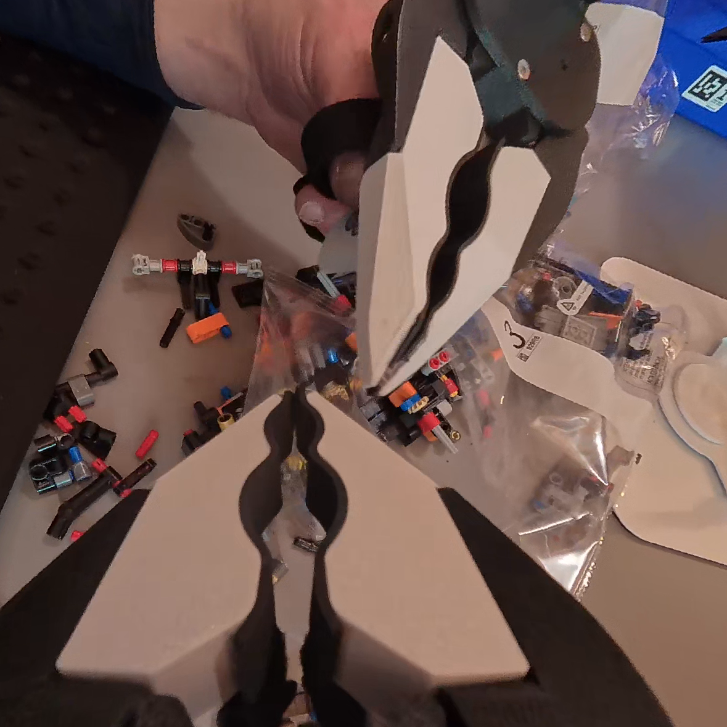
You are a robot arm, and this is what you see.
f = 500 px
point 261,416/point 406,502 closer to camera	point 406,502
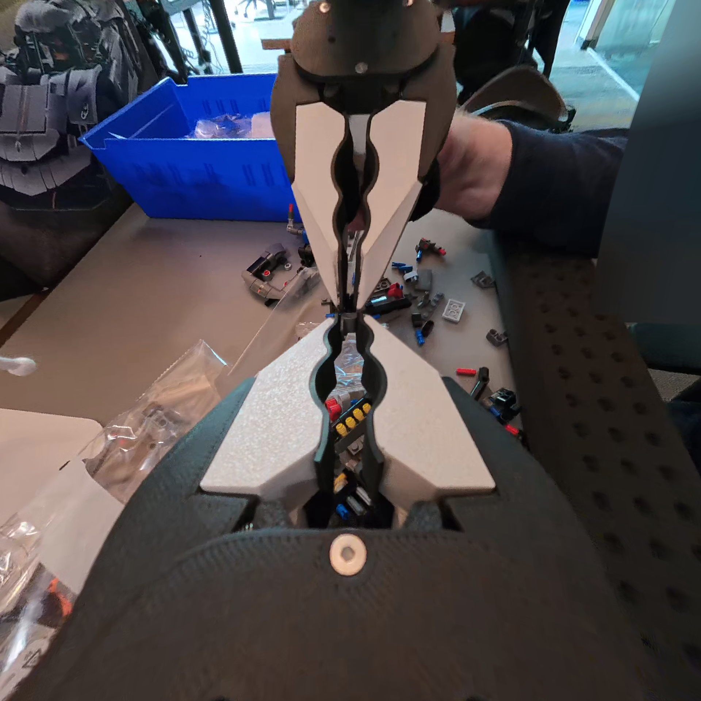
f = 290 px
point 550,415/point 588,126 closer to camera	point 550,415
